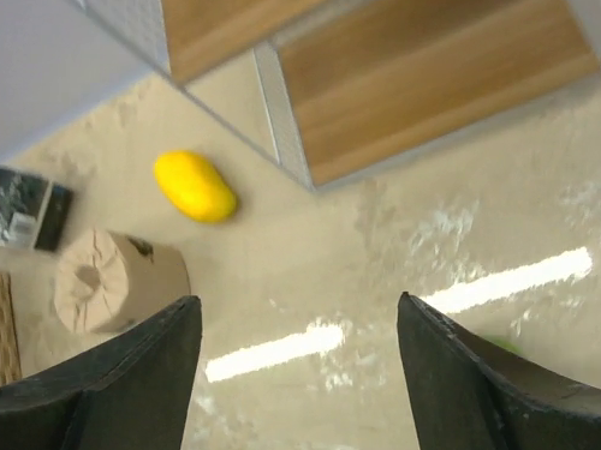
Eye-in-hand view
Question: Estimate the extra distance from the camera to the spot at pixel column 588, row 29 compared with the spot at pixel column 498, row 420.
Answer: 36.6 centimeters

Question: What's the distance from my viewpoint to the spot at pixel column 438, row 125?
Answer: 47.6 centimeters

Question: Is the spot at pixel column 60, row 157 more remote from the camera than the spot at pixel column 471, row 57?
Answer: yes

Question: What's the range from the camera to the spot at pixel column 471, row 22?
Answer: 48.5 centimeters

